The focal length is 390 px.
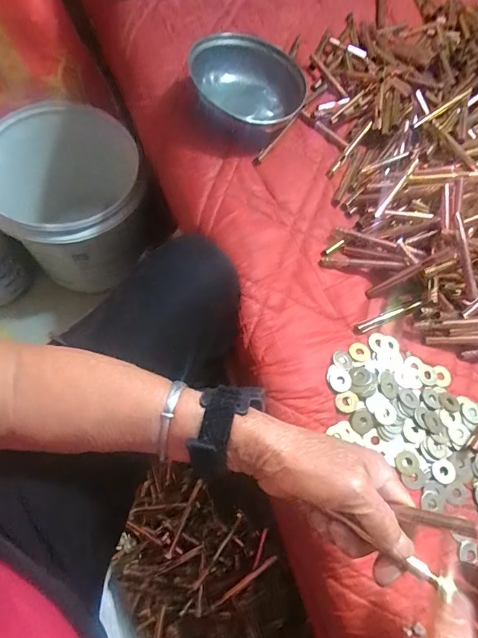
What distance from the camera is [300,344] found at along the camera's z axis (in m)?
0.390

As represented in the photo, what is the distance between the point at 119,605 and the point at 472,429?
415 millimetres

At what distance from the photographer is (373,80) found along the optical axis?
0.504 meters

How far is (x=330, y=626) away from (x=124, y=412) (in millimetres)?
253

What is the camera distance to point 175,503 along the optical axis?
58.2cm

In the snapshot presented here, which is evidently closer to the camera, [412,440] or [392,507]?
[392,507]

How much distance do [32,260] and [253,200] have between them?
1.569 feet

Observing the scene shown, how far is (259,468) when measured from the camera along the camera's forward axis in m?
0.275

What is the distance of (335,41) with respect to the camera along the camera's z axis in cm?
54.8

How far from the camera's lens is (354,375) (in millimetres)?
388

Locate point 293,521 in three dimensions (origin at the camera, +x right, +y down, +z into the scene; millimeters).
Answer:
(50, 183, 355)

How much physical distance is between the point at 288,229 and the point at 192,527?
1.406 ft

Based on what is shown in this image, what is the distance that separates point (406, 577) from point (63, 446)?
0.300 m

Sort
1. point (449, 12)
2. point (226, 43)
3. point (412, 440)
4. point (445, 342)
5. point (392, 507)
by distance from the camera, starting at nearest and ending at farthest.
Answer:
point (392, 507) → point (412, 440) → point (445, 342) → point (226, 43) → point (449, 12)

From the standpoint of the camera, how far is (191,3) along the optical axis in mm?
550

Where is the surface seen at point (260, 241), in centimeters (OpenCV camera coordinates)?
(2.4, -8.5, 43.0)

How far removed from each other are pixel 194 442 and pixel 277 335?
0.155 meters

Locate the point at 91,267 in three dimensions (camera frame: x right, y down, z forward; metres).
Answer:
(-0.282, -0.098, 0.749)

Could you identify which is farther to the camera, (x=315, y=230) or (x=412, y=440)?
(x=315, y=230)

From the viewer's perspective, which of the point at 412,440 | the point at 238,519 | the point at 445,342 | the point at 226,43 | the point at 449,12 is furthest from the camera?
the point at 449,12

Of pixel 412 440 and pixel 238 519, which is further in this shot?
pixel 238 519

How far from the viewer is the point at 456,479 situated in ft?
1.210

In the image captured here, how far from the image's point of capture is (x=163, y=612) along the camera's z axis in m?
0.530
